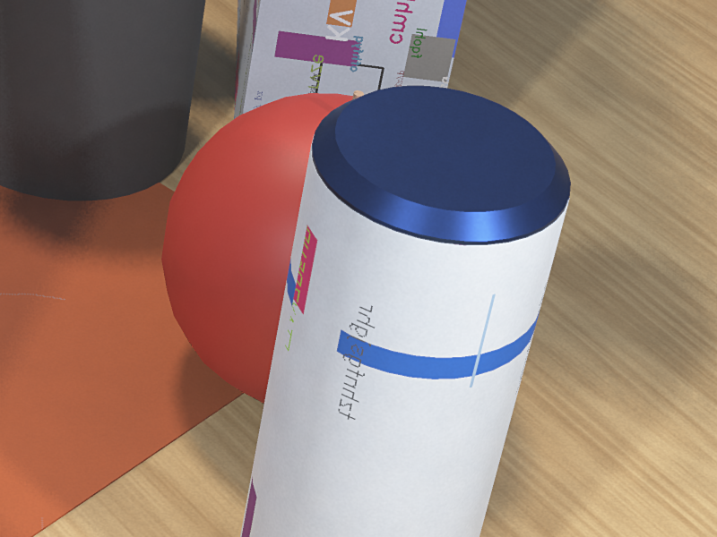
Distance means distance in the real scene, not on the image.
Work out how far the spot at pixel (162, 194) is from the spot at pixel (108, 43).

About 57mm

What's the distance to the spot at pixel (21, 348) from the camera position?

About 592mm

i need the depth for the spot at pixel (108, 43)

About 619mm

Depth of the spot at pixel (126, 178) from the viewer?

About 651mm

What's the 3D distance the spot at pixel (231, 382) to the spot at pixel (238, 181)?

About 54mm

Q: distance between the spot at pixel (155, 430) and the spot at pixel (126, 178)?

About 103mm

